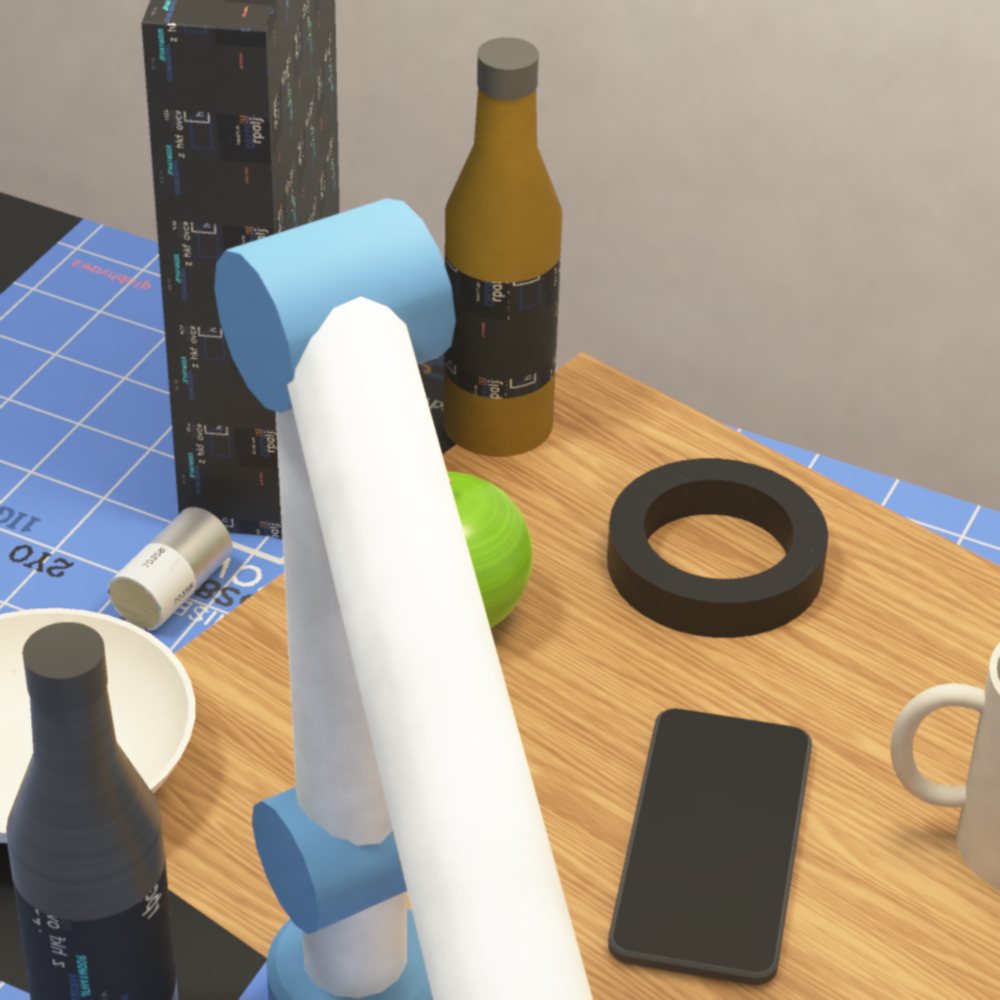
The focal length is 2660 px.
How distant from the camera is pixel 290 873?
3.450ft

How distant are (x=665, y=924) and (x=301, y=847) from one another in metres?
0.209

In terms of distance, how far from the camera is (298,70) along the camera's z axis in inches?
50.28

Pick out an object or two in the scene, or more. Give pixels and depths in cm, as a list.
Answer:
- phone (712, 847): 120.3 cm
- mug (981, 774): 117.4 cm

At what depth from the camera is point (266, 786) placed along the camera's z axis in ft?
4.056

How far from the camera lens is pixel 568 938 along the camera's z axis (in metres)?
0.742

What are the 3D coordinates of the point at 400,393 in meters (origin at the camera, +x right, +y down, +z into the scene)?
(-0.032, -0.034, 0.853)

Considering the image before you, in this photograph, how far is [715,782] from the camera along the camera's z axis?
4.046 ft

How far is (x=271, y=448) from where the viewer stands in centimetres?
133.0

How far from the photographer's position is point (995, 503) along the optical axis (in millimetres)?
1812

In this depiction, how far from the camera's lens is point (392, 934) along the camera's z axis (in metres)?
1.085

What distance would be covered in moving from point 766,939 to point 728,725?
13.1cm

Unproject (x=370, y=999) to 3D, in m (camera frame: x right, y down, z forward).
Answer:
(-0.054, 0.207, 1.099)

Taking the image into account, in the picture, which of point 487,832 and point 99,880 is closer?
point 487,832

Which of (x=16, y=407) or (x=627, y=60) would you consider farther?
(x=627, y=60)

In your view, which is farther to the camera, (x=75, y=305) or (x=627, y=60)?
(x=627, y=60)

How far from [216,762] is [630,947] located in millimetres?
222

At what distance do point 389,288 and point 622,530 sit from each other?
1.582ft
